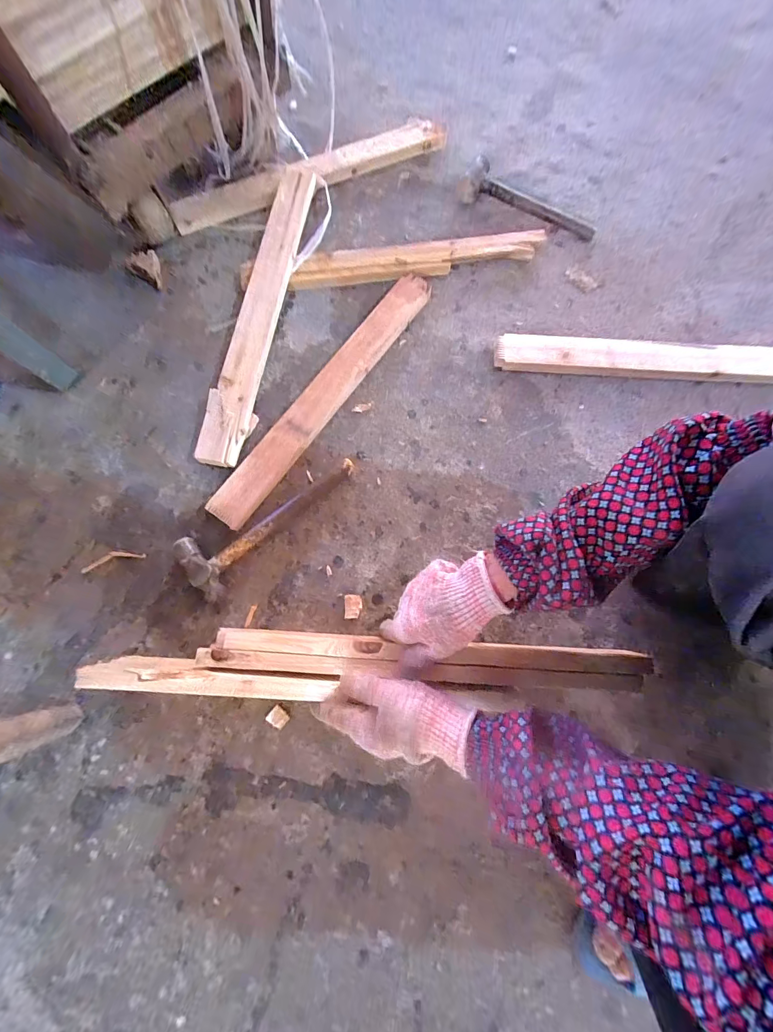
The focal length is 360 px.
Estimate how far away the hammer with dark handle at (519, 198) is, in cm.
60.7
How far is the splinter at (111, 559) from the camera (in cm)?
47.5
